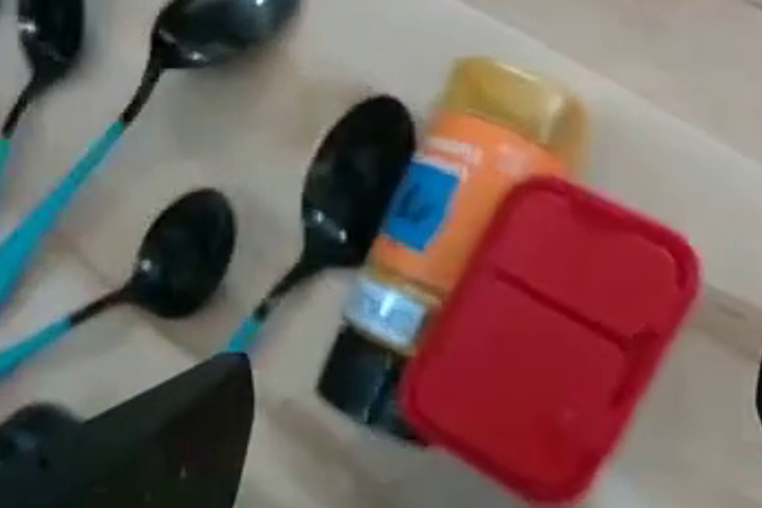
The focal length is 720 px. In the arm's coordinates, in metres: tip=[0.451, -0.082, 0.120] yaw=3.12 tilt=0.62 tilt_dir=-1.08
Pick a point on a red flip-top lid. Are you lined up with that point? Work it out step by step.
Red flip-top lid: at (551, 334)
Where the gripper would land if it went straight down: (574, 395)
Offset right in the picture: about -0.005 m
Offset up in the picture: about 0.013 m
Picture right, in the arm's axes = (cos(yaw), sin(yaw)) = (cos(3.12), sin(3.12)) = (-1.000, 0.022)
Picture up, in the arm's axes = (-sin(yaw), cos(yaw)) = (-0.022, -1.000)
Move = offset right * picture right + offset up * picture up = -0.005 * (-1.000, 0.022) + 0.013 * (-0.022, -1.000) = (0.005, -0.013) m
New position = tip + move = (0.451, -0.082) + (0.005, -0.013) = (0.456, -0.095) m
Length of the move = sqrt(0.005^2 + (-0.013)^2) = 0.014 m
Lined up (within 0.02 m)? 0.014 < 0.02, so yes
